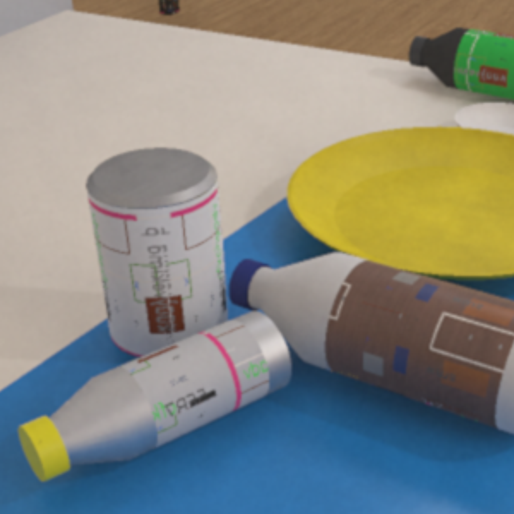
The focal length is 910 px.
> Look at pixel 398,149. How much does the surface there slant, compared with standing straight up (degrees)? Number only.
60
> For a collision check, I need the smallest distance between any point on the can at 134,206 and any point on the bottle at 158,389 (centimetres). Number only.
2
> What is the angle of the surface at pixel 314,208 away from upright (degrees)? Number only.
61
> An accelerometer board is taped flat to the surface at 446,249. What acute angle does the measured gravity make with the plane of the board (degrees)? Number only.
90
